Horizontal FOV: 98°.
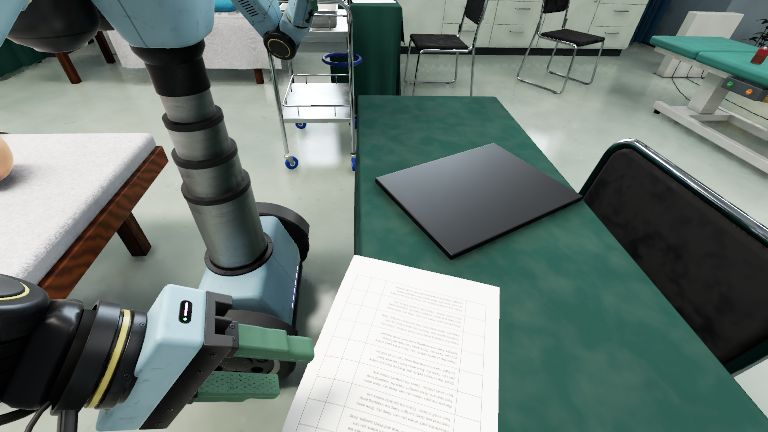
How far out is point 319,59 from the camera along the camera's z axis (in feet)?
12.551

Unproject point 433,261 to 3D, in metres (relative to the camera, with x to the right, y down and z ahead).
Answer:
(0.073, 0.067, 0.498)

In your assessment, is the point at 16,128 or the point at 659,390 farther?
the point at 16,128

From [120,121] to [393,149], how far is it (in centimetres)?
266.8

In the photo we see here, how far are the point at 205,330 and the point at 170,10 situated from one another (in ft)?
1.841

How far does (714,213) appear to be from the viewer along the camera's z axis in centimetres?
53.8

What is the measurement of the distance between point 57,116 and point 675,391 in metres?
3.598

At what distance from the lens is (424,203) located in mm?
585

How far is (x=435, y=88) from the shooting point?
10.626ft

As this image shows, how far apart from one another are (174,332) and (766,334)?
719mm

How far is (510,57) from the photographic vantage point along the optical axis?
13.656ft

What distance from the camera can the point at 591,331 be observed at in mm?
418

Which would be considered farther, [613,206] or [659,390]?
[613,206]

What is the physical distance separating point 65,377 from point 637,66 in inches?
211.27

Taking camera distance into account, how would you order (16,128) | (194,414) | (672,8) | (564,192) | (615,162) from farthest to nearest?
(672,8) → (16,128) → (194,414) → (615,162) → (564,192)

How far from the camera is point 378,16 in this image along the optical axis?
2211mm

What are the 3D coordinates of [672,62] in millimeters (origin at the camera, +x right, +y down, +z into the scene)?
(3111, -1655, 3649)

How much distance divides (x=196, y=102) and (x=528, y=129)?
2.475 meters

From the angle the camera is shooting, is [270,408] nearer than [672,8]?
Yes

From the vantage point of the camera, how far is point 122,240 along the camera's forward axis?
1424 millimetres

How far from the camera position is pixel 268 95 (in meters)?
2.961

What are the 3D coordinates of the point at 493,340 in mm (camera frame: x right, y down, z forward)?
(131, 149, 404)

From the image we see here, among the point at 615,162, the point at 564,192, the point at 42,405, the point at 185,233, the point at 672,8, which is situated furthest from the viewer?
the point at 672,8
